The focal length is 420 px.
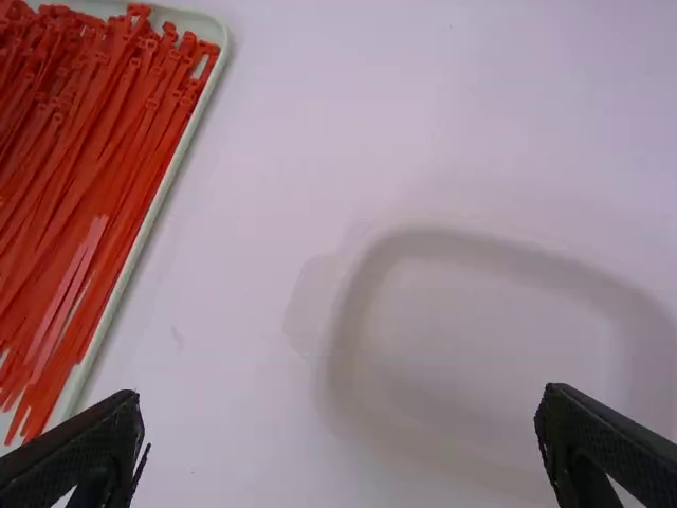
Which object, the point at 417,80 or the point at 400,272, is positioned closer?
the point at 400,272

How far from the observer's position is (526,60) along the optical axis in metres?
0.310

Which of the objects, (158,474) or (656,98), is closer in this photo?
(158,474)

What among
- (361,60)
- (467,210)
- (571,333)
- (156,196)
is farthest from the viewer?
(361,60)

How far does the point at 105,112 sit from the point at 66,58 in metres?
0.076

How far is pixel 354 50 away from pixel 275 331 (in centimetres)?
22.8

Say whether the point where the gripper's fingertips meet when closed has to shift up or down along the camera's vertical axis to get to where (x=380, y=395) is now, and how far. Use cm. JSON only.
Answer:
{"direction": "down", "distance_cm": 5.1}

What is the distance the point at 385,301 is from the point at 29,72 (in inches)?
14.00

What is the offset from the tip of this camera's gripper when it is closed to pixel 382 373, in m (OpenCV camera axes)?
(0.026, 0.038, 0.169)

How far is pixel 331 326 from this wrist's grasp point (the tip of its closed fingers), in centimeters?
18.0

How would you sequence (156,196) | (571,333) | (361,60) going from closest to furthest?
(571,333), (156,196), (361,60)

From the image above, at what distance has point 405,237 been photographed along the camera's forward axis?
0.285 meters

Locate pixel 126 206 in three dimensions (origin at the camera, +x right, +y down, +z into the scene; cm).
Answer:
(-15.9, -3.9, 30.8)

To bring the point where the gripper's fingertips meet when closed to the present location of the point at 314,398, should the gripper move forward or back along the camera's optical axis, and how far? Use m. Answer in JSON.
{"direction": "forward", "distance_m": 0.170}

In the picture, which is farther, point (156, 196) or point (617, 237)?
point (156, 196)

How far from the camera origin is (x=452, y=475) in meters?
0.244

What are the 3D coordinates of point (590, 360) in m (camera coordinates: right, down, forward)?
(0.153, 0.062, 0.250)

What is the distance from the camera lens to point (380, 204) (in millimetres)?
294

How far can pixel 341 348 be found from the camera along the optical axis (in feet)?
0.886

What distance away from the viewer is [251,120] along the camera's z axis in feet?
1.063

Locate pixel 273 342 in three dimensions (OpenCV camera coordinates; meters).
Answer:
(-0.044, 0.056, 0.277)

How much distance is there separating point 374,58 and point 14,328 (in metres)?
0.335

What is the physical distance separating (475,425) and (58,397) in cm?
27.5

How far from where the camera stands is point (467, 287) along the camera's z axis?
0.271 m

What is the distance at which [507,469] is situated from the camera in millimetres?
241

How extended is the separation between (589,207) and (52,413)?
387 mm

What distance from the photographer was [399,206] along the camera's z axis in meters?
0.292
